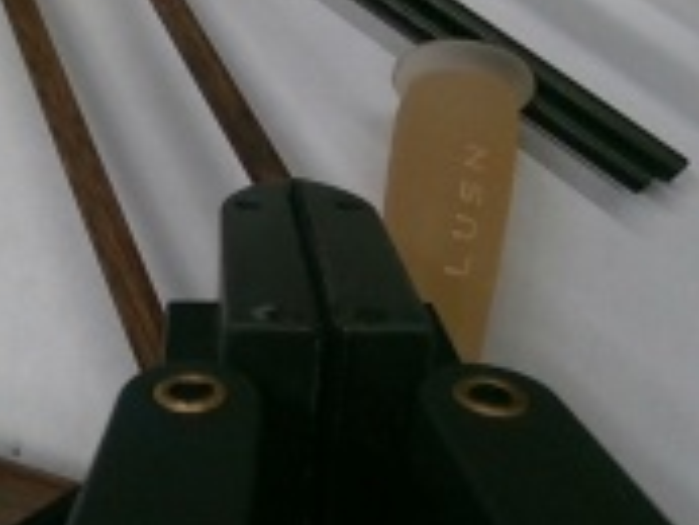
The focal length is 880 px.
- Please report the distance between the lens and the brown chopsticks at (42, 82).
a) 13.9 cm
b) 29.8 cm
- a
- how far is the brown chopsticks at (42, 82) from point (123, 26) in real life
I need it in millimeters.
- 18 mm.
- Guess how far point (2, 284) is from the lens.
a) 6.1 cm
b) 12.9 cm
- b
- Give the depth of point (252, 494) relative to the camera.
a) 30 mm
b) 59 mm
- b
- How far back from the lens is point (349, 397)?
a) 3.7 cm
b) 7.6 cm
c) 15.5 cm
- b
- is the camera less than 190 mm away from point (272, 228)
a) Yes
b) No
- a
